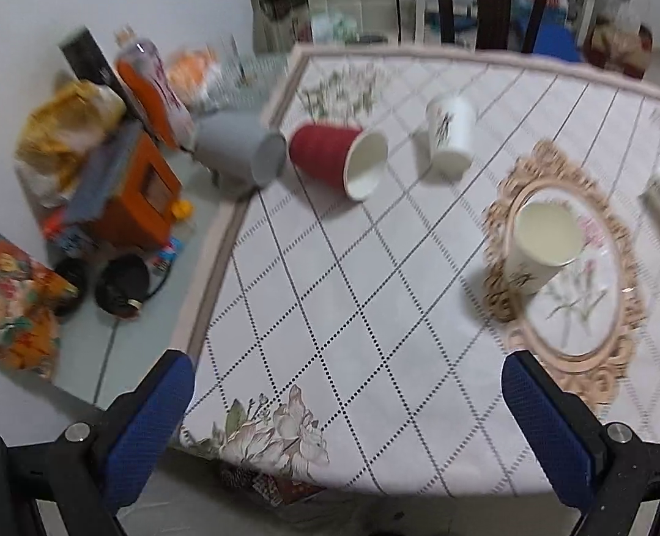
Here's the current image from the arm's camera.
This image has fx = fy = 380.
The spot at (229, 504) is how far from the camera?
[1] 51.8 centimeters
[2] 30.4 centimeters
[1] 51.8 centimeters
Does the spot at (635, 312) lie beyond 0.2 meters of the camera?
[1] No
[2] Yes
[2] Yes
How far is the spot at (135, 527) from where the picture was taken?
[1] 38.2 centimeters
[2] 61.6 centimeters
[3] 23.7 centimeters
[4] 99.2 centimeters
[1] 38.2 centimeters
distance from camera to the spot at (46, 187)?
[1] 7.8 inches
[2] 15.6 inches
[2] 15.6 inches
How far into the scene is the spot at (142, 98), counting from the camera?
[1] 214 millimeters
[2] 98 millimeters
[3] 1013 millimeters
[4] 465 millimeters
[4] 465 millimeters
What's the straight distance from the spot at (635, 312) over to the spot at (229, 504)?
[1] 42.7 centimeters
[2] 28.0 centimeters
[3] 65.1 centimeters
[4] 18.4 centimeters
[3] 65.1 centimeters
